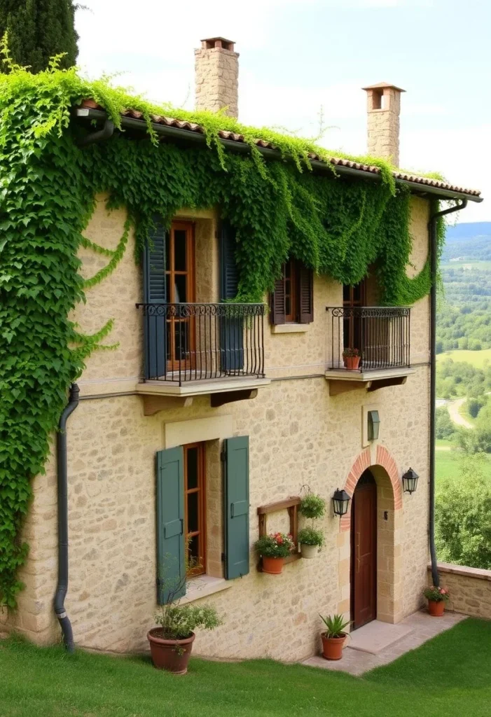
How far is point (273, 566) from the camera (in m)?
12.375
